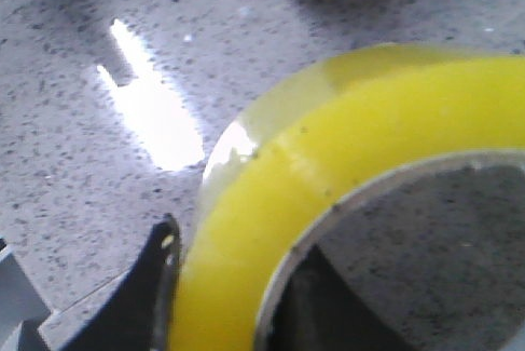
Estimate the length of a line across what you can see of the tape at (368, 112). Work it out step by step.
Real size ~ 6.1 cm
Opposite edges: (175, 302), (494, 56)
Size in pixels = sqrt((494 - 175)**2 + (302 - 56)**2) = 403 px
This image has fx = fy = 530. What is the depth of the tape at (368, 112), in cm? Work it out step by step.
Depth = focal length * real size / size in pixels = 530 * 6.1 / 403 = 8.0 cm
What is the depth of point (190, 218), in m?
0.218
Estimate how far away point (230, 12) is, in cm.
21.5
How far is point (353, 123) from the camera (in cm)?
7.8
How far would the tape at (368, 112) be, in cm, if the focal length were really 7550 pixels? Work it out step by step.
Depth = focal length * real size / size in pixels = 7550 * 6.1 / 403 = 114.3 cm
